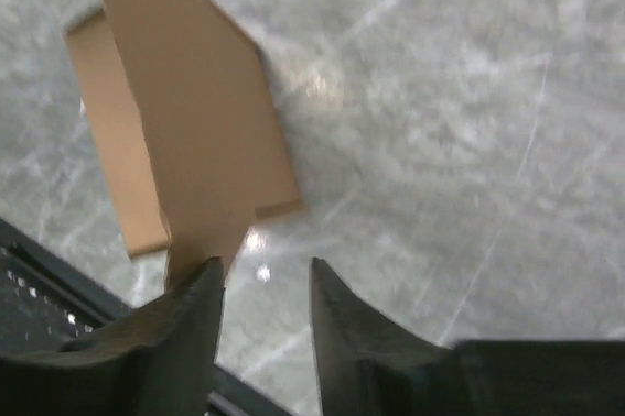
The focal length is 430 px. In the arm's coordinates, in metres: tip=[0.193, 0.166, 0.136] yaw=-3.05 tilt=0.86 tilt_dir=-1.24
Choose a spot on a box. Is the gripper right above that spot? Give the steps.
Box: pixel (190, 140)
Spot straight below the gripper: (327, 235)
Error right in the image ~ -0.023 m
Error up in the image ~ 0.044 m
Image right, in the arm's axes = (cos(yaw), sin(yaw)) = (cos(-3.05), sin(-3.05)) = (-0.996, -0.091)
Image up, in the arm's axes = (-sin(yaw), cos(yaw)) = (0.091, -0.996)
Move = error right * image right + error up * image up = -0.023 * (-0.996, -0.091) + 0.044 * (0.091, -0.996) = (0.027, -0.042) m
New position = tip + move = (0.193, 0.166) + (0.027, -0.042) = (0.220, 0.124) m
Distance to move = sqrt(0.027**2 + (-0.042)**2) = 0.050 m
Lined up (within 0.02 m)? 0.050 >= 0.02, so no
